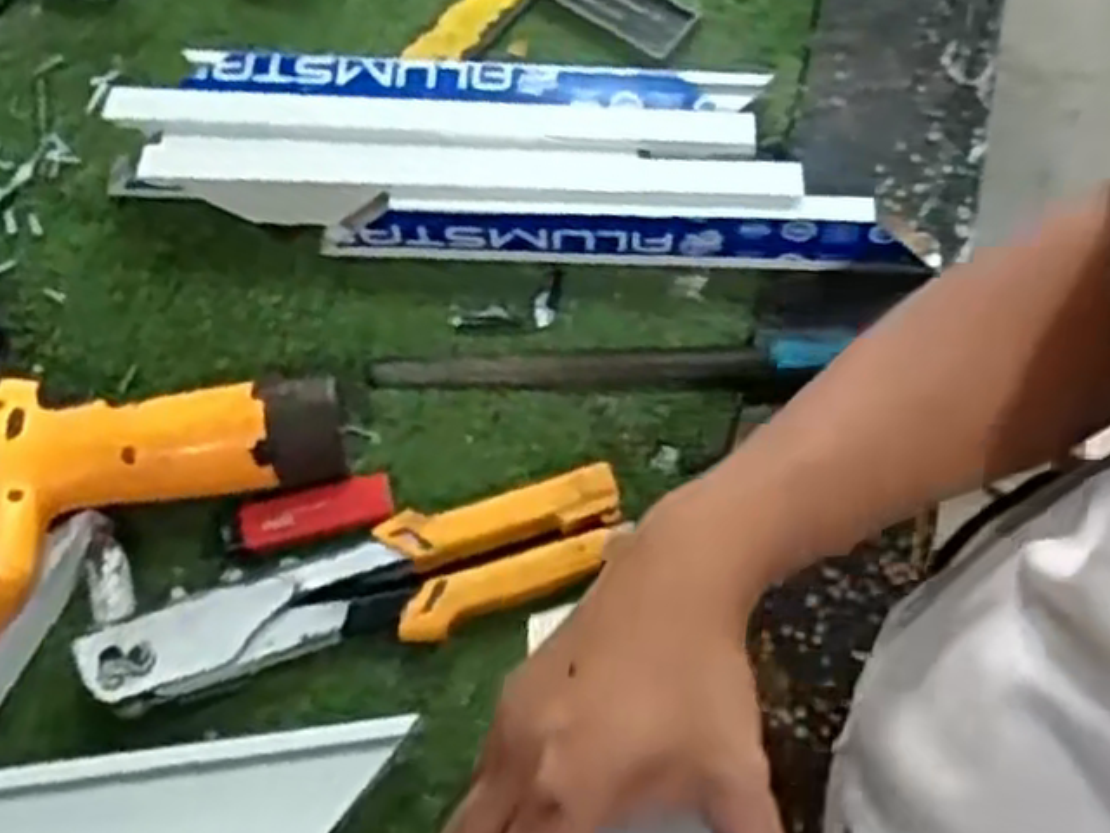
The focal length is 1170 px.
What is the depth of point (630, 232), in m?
0.597
